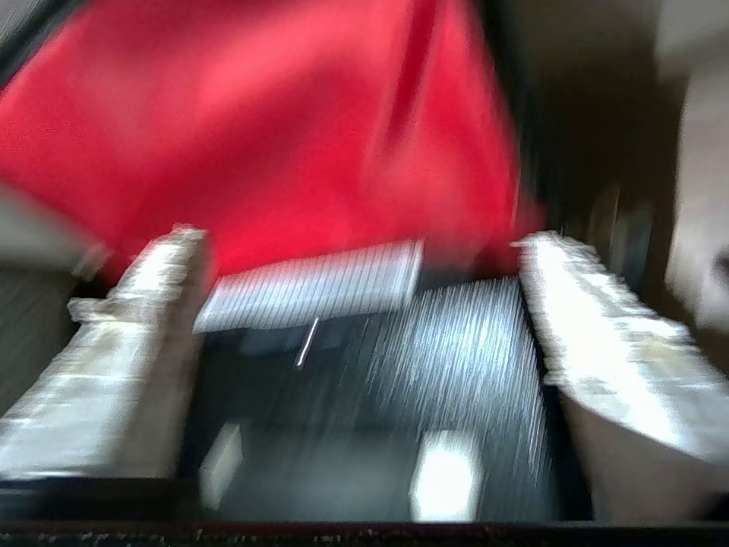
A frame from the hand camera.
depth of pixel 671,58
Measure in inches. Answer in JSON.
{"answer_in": 12.3}
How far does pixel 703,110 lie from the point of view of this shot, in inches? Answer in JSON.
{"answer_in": 12.1}
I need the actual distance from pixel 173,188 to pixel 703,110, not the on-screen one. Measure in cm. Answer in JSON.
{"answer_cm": 32.1}
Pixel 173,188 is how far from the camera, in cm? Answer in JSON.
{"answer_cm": 28.8}
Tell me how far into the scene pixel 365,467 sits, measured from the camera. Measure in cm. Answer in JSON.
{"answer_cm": 27.8}
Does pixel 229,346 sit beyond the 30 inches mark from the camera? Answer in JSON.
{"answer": false}
